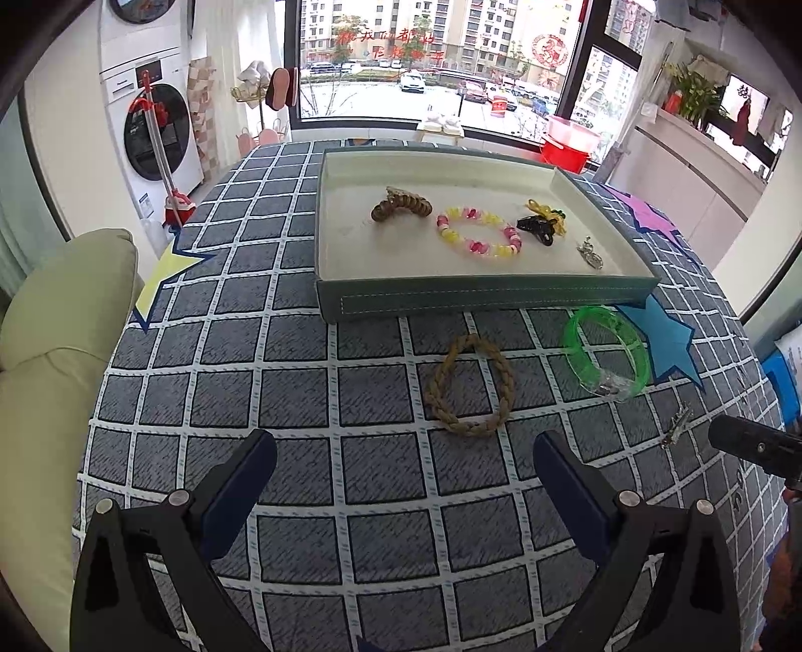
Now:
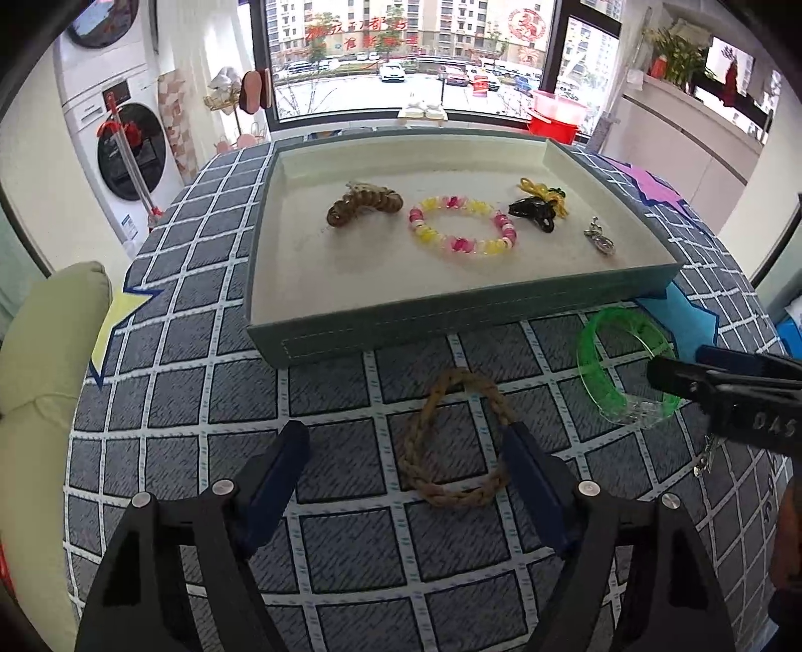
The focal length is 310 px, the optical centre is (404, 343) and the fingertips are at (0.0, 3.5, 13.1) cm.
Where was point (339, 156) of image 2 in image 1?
[378, 163]
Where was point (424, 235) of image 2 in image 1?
[448, 237]
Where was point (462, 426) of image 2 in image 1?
[473, 376]
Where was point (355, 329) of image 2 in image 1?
[398, 295]
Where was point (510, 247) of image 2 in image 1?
[515, 253]
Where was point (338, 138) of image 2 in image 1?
[376, 147]
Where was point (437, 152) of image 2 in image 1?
[460, 170]
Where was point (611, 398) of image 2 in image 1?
[588, 371]
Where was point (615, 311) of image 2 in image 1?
[597, 310]
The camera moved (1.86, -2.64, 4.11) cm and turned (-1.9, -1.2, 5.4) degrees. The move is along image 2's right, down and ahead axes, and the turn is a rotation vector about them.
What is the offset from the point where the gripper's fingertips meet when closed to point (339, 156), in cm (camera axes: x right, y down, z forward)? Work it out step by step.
In image 1: (378, 163)
Lens distortion: too large to triangulate
Estimated depth ≈ 23.8 cm
Right of the camera ≈ -5.8 cm
Down from the camera ≈ -16.8 cm
From the fingertips = (right, down, depth) − fingertips = (-5.8, -16.8, 23.8) − (0.0, 3.5, 13.1) = (-5.8, -20.3, 10.7) cm
Between the fingers? no
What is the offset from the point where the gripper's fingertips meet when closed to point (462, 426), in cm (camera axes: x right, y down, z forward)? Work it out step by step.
In image 1: (473, 376)
Lens distortion: small
Corrected for the turn = (473, 376) rotated by (1.9, 1.2, -5.4) degrees = (482, 359)
Disparity in y = 359 − 426 = -67 px
Pixels from centre = 359 − 343 = 16 px
Depth = (focal length × move down − pixels from centre × move ahead) ÷ disparity = (310 × (-2.64) − 16 × 4.11) ÷ (-67) = (-818.4 − 65.76) ÷ (-67) = -884.16 ÷ (-67) = 13.2 cm
Right of the camera ≈ 2.6 cm
Down from the camera ≈ 3.7 cm
From the fingertips = (right, down, depth) − fingertips = (2.6, 3.7, 13.2) − (0.0, 3.5, 13.1) = (2.6, 0.2, 0.1) cm
Between the fingers? maybe
